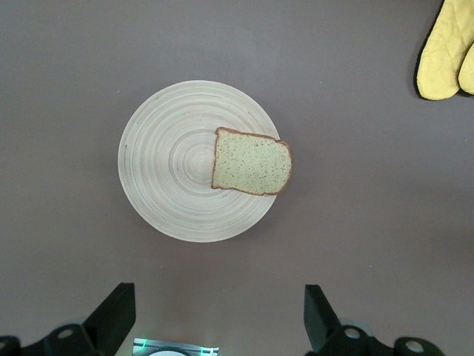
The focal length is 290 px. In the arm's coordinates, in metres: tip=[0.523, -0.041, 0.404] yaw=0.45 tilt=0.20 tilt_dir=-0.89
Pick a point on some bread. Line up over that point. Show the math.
Bread: pixel (252, 162)
Spot straight below the gripper: (223, 157)
Gap right in the picture ≈ 0.053 m
Gap up in the picture ≈ -0.008 m
Picture right, in the arm's axes = (cos(yaw), sin(yaw)) = (cos(0.45), sin(0.45)) = (0.900, 0.435)
Picture up, in the arm's axes = (-sin(yaw), cos(yaw)) = (-0.435, 0.900)
Move = gap right × picture right + gap up × picture up = 0.053 × (0.900, 0.435) + (-0.008) × (-0.435, 0.900) = (0.051, 0.016) m
New position = tip + move = (0.523, -0.041) + (0.051, 0.016) = (0.574, -0.025) m
Distance to move = √(0.051² + 0.016²) = 0.053 m
Already lined up (within 0.02 m)? 0.053 ≥ 0.02, so no
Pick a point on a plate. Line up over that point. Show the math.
Plate: pixel (168, 137)
Spot straight below the gripper: (223, 157)
Gap right in the picture ≈ -0.102 m
Gap up in the picture ≈ 0.038 m
Picture right, in the arm's axes = (cos(yaw), sin(yaw)) = (cos(0.45), sin(0.45)) = (0.900, 0.435)
Picture up, in the arm's axes = (-sin(yaw), cos(yaw)) = (-0.435, 0.900)
Move = gap right × picture right + gap up × picture up = -0.102 × (0.900, 0.435) + 0.038 × (-0.435, 0.900) = (-0.108, -0.010) m
New position = tip + move = (0.523, -0.041) + (-0.108, -0.010) = (0.415, -0.051) m
Distance to move = √((-0.108)² + (-0.010)²) = 0.108 m
Already lined up (within 0.02 m)? 0.108 ≥ 0.02, so no
